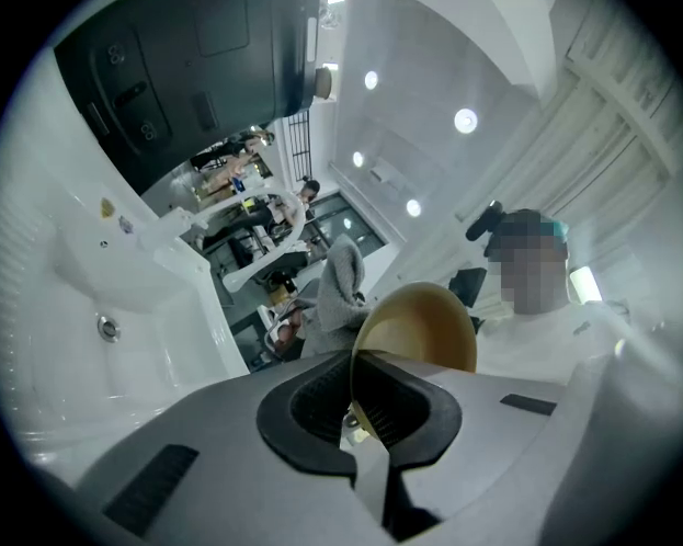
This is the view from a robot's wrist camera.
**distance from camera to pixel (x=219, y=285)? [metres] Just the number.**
1.731

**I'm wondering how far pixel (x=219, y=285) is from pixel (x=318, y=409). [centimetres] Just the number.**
218.4

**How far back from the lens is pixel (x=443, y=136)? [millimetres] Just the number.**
2526

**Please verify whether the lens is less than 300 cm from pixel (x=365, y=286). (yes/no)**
No

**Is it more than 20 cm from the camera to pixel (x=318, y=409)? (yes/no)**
No

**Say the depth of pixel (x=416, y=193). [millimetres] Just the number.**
3946

